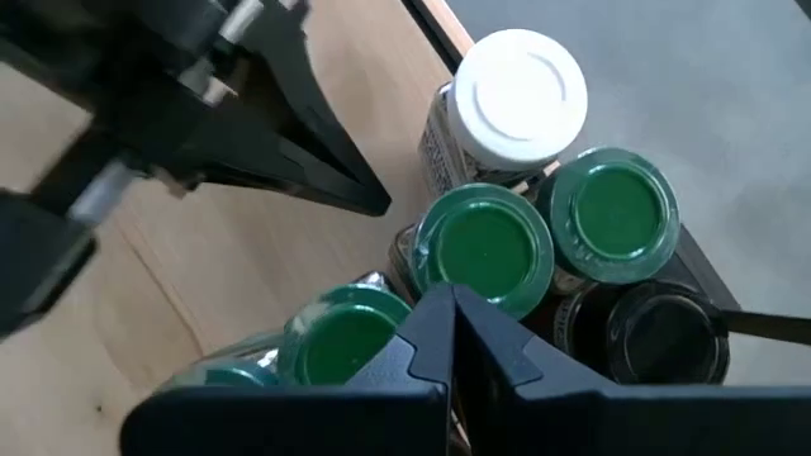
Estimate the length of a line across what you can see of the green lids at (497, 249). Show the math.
True size ≈ 4.3 cm
Edge pixels: (417, 229), (552, 264)
Size in pixels = √((552 − 417)² + (264 − 229)²) = 139 px
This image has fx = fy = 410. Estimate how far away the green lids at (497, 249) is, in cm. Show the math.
Distance from the camera = focal length × true size ÷ size in pixels = 410 × 4.3 ÷ 139 = 12.7 cm
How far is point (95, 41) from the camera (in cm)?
10.2
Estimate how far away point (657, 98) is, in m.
1.185
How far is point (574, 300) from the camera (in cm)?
15.3
